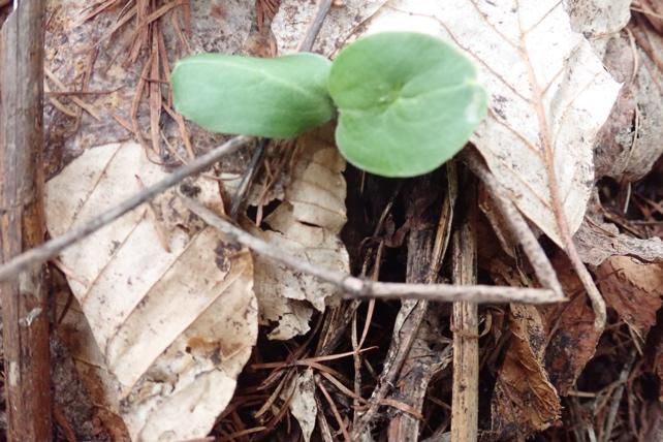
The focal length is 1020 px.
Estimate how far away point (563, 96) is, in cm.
20.7
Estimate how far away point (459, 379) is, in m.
0.21
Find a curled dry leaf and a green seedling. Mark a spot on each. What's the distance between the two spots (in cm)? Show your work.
Curled dry leaf: pixel (303, 235), depth ≈ 20.7 cm
Green seedling: pixel (365, 94), depth ≈ 18.8 cm
Difference in the image plane ≈ 2.9 cm
Depth difference = 20.7 - 18.8 = 1.9 cm
Distance = √(difference in the image plane² + depth difference²) = √(2.9² + 1.9²) = 3.5 cm
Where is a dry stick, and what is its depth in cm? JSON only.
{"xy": [369, 285], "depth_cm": 17.7}
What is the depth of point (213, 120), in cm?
19.0
